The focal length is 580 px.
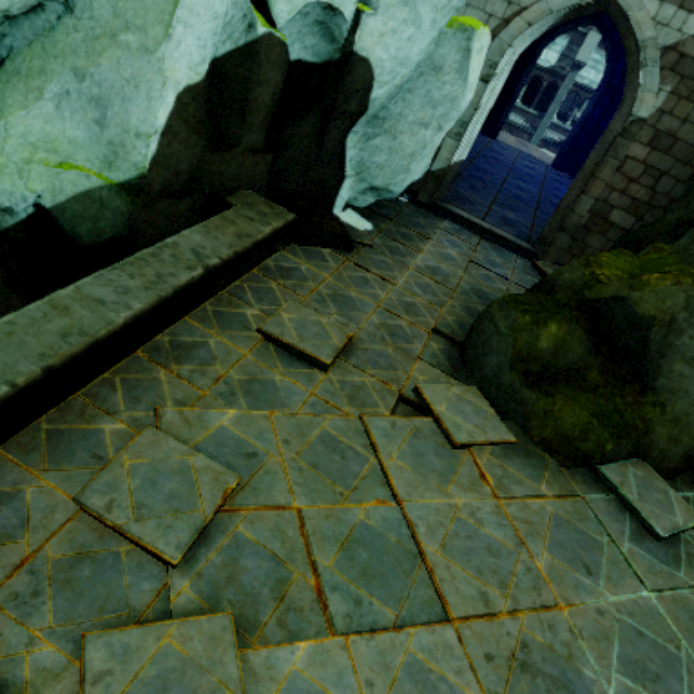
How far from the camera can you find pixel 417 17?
9003mm

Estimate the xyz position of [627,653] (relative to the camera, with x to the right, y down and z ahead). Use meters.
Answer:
(2.59, 2.83, 5.66)

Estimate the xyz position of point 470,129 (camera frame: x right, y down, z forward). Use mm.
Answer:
(2723, -4882, 12915)

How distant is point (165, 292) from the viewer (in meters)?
6.17

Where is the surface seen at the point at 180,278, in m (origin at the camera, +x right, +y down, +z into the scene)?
(-1.91, -0.79, 6.48)

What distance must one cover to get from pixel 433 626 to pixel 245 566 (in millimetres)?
1681

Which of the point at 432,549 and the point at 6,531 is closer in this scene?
the point at 6,531

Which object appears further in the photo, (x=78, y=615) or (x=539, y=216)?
(x=539, y=216)

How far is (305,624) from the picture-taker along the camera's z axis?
4695 mm

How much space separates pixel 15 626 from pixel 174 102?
6.09 m

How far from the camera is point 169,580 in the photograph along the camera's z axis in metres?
4.52

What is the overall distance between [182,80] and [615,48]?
61.5 feet

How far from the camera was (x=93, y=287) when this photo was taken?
578 centimetres

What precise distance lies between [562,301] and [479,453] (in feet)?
10.4

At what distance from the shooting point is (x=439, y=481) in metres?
6.48

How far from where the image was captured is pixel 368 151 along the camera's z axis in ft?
35.3

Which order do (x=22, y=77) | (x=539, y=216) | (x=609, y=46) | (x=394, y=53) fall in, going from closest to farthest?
1. (x=22, y=77)
2. (x=394, y=53)
3. (x=539, y=216)
4. (x=609, y=46)

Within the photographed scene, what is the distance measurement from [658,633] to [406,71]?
8.63 meters

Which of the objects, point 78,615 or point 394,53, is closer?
point 78,615

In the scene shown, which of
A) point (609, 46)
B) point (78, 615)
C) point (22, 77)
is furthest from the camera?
point (609, 46)

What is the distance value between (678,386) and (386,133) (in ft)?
20.8

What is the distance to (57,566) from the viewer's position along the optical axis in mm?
4295

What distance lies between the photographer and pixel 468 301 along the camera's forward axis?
1059cm
